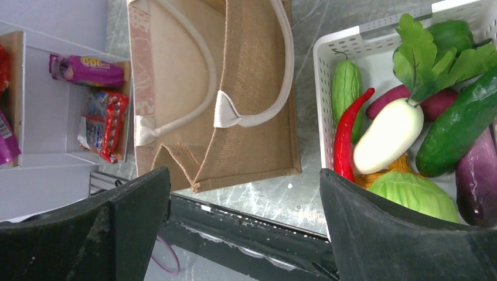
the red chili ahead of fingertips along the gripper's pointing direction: 6.0 inches.
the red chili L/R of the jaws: Right.
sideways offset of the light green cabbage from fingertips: 7.0 inches to the right.
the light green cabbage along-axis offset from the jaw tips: 2.0 inches.
